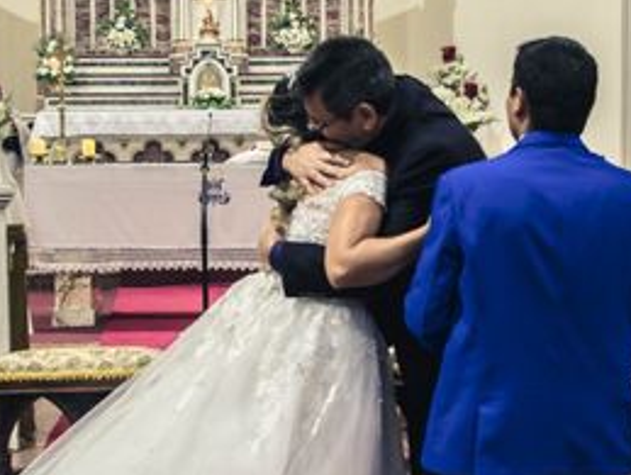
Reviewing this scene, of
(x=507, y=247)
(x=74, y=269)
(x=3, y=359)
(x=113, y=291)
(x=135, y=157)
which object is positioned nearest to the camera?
(x=507, y=247)

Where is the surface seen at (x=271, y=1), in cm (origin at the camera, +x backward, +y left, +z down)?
(-1399, 41, -219)

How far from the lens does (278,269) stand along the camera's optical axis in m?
3.13

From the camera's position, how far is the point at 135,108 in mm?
12751

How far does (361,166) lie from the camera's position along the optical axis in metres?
3.07

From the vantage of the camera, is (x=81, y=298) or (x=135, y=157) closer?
(x=81, y=298)

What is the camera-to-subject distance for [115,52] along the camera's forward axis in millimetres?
13600

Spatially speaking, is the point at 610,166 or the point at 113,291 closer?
the point at 610,166

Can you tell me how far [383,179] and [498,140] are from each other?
38.7 feet

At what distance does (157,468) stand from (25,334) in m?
2.86

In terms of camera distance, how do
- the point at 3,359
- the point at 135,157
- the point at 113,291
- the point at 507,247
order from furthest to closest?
1. the point at 135,157
2. the point at 113,291
3. the point at 3,359
4. the point at 507,247

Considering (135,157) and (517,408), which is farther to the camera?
(135,157)

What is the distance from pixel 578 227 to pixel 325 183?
1.78 feet

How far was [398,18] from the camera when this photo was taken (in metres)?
15.0

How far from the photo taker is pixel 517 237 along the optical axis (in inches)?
112

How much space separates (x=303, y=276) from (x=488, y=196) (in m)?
0.47

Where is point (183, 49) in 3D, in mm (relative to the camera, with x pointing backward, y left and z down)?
(-13462, 1175, -1674)

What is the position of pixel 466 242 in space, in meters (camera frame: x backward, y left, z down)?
(-2.86, -0.29, 0.01)

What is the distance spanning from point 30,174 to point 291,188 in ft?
18.4

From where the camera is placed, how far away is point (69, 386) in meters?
4.81

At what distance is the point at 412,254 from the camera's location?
3.02 metres

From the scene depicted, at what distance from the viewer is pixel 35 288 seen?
10.3m

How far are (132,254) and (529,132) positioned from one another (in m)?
5.75
